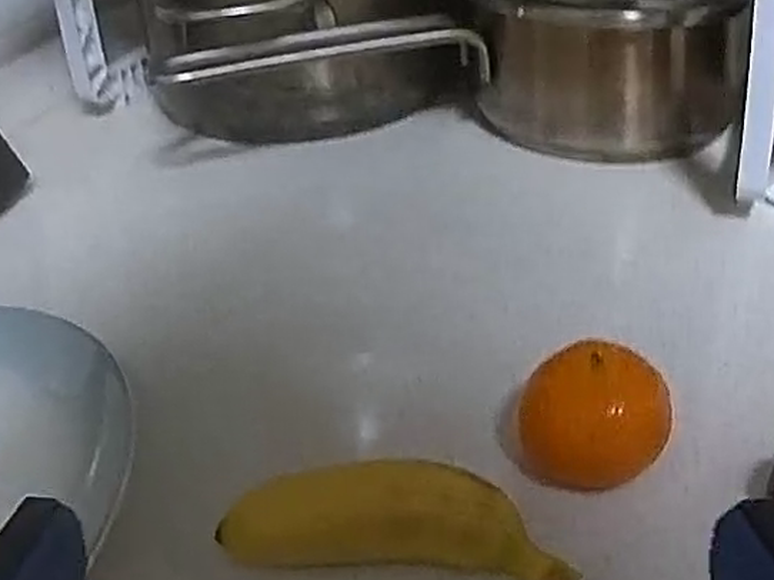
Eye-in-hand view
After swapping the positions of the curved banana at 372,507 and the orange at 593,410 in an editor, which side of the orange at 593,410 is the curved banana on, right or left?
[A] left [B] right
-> [B]
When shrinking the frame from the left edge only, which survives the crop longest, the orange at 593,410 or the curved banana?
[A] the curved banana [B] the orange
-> [B]
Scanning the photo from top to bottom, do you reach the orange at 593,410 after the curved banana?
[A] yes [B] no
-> [B]
